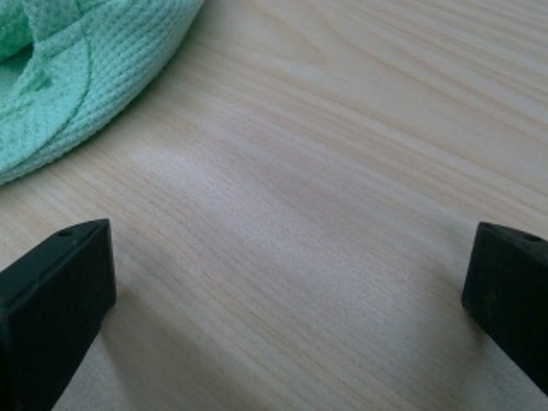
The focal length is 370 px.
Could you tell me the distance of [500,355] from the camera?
9.4 centimetres

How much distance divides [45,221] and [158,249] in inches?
1.40

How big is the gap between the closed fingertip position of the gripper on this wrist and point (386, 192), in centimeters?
3.3

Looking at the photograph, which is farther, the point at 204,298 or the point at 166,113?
the point at 166,113

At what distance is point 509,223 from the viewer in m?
0.111

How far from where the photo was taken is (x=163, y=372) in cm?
8.9

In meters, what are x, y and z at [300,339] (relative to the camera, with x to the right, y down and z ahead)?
(0.006, 0.034, 0.094)

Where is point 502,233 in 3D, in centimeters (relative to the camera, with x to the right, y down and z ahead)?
(4.5, 0.6, 7.5)

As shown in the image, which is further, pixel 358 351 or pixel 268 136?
pixel 268 136

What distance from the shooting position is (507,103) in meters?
0.133

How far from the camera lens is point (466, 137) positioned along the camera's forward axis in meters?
0.125

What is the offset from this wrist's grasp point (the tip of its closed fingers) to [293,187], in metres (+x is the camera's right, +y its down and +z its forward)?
(0.004, -0.012, 0.001)

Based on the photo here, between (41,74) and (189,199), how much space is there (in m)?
0.065

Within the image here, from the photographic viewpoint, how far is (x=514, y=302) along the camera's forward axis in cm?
7.3

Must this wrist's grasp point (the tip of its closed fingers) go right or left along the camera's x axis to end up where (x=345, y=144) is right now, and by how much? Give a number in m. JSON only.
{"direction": "right", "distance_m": 0.021}

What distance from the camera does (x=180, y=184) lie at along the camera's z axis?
0.370 ft

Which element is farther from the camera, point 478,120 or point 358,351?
point 478,120

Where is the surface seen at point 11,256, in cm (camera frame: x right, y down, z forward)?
(-7.4, 1.4, 10.0)

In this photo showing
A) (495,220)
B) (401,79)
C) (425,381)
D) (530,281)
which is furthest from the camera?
(401,79)

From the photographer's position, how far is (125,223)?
10.6 cm

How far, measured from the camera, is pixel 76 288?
0.063 m

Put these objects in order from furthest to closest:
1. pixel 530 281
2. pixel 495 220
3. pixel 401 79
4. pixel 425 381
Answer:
pixel 401 79 > pixel 495 220 > pixel 425 381 > pixel 530 281

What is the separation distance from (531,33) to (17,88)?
0.621 ft

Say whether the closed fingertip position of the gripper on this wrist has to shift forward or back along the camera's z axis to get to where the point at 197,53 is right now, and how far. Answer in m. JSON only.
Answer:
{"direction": "forward", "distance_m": 0.026}
